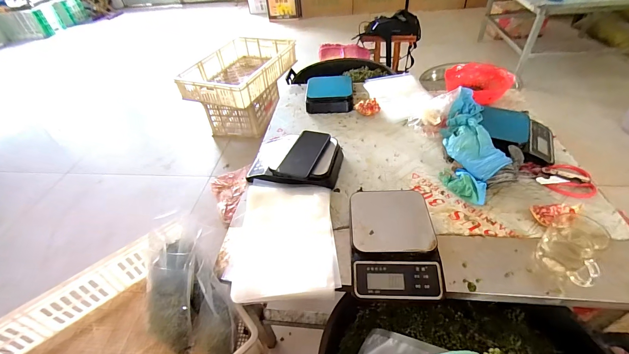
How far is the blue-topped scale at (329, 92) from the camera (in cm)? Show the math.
Opposite edges: (306, 94), (353, 94)
Actual span ≈ 15.5 cm
Span in the image = 353 - 306 = 47 px
Focal length ≈ 300 px
Distance = focal length × actual span / span in the image = 300 × 15.5 / 47 = 98.9 cm
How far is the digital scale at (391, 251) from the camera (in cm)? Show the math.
Opposite edges: (396, 190), (396, 299)
Actual span ≈ 20.1 cm
Span in the image = 299 - 190 = 109 px
Distance = focal length × actual span / span in the image = 300 × 20.1 / 109 = 55.3 cm
